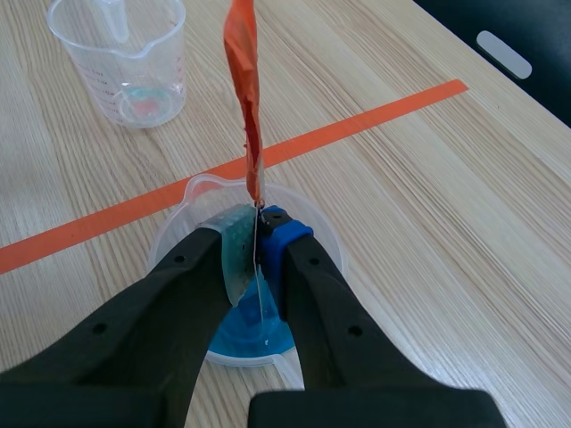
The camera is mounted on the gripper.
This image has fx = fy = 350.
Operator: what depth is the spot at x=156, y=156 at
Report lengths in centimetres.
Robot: 30.4 centimetres
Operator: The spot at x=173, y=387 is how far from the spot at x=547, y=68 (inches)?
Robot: 22.9 inches
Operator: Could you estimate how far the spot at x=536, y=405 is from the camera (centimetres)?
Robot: 23.3 centimetres
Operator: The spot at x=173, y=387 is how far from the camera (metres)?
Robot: 0.079 metres
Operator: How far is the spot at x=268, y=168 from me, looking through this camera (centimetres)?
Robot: 31.2 centimetres
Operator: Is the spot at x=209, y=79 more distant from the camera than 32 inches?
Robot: Nope
